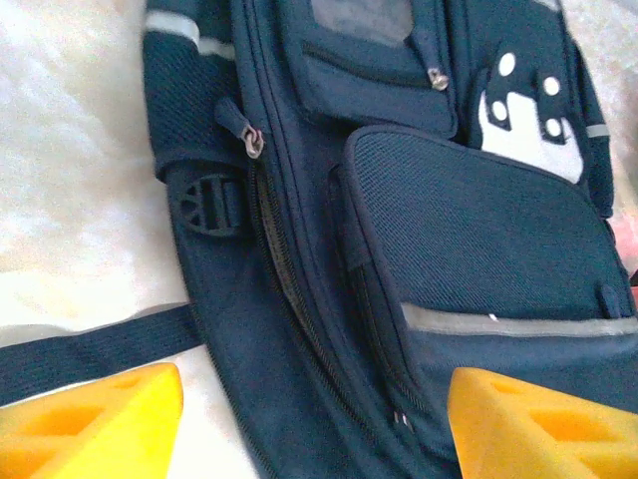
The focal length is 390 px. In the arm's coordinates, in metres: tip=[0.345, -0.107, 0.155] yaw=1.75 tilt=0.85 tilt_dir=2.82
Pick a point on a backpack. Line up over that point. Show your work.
Backpack: at (478, 250)
Spot straight below the gripper: (214, 367)
Offset right in the image ~ 0.114 m
Offset up in the image ~ 0.056 m
Image right, in the arm's axes = (cos(yaw), sin(yaw)) = (cos(1.75), sin(1.75)) = (-0.178, 0.984)
Image up, in the arm's axes = (-sin(yaw), cos(yaw)) = (-0.984, -0.178)
Move = offset right * image right + offset up * image up = 0.114 * (-0.178, 0.984) + 0.056 * (-0.984, -0.178) = (-0.075, 0.102) m
New position = tip + move = (0.345, -0.107) + (-0.075, 0.102) = (0.270, -0.005) m
Length of the move = sqrt((-0.075)**2 + 0.102**2) = 0.127 m
Lined up before the move (within 0.02 m)? 0.127 >= 0.02, so no
